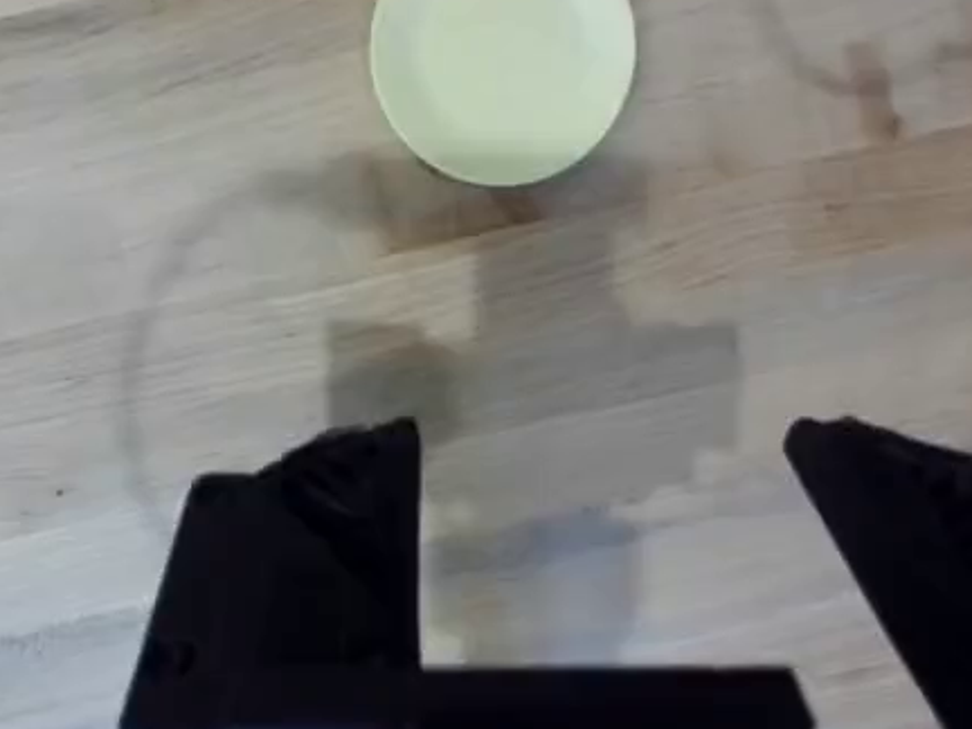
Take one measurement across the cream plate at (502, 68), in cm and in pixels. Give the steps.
True size ~ 11.4 cm
Opposite edges: (372, 76), (633, 76)
Size in pixels = 633 - 372 = 261 px
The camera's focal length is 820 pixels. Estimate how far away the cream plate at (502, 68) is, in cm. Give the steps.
Distance from the camera = focal length * true size / size in pixels = 820 * 11.4 / 261 = 35.8 cm
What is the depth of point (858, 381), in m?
0.383
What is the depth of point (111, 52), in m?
0.362
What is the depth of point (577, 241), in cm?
37.4
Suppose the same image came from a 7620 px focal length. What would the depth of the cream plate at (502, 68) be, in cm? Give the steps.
Distance from the camera = focal length * true size / size in pixels = 7620 * 11.4 / 261 = 332.8 cm
